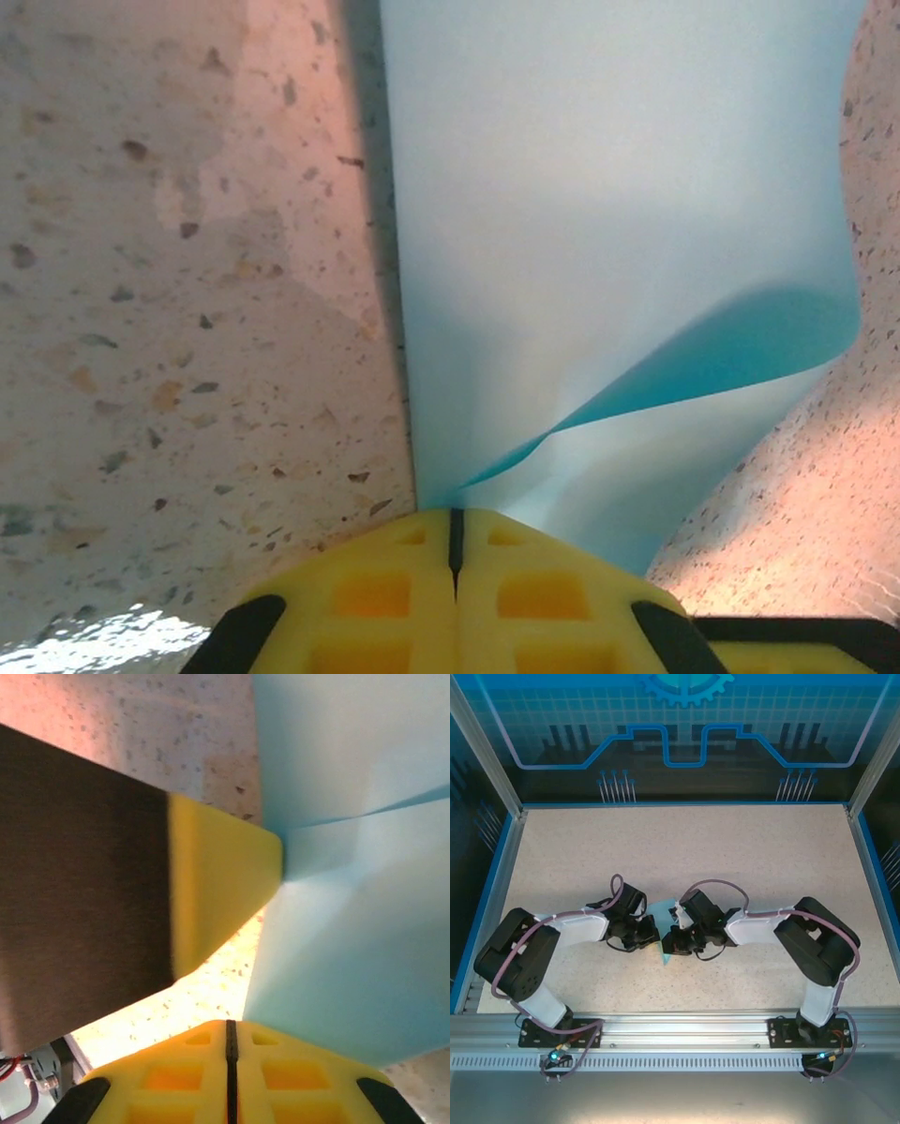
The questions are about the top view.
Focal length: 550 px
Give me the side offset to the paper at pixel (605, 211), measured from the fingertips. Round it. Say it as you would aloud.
Right by two centimetres.

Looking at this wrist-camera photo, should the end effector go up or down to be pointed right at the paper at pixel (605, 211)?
Up.

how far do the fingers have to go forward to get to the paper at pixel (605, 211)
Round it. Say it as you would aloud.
Two centimetres.

